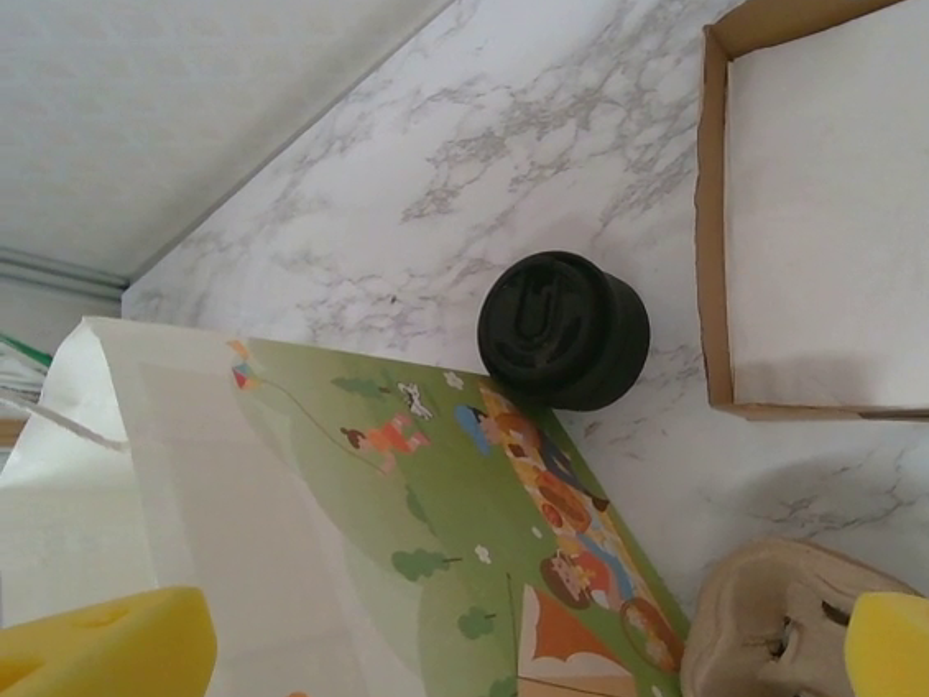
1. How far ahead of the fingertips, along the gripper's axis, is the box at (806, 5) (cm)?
30.0cm.
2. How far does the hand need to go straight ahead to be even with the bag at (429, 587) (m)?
0.113m.
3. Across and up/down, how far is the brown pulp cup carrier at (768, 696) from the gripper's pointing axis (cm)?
Right by 11.3cm / down by 19.6cm.
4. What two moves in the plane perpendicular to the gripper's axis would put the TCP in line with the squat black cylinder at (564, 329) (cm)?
Right by 1.8cm / down by 5.5cm.
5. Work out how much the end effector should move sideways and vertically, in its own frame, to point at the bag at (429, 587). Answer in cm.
Left by 3.7cm / down by 9.9cm.
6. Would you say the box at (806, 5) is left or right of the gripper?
Right.
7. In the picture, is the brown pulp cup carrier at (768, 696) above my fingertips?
No.
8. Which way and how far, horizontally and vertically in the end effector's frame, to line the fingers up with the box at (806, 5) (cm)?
Right by 13.7cm / up by 10.5cm.
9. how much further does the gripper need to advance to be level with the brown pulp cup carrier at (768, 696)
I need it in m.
0.145m.
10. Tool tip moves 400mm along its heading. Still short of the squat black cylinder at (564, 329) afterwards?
No.
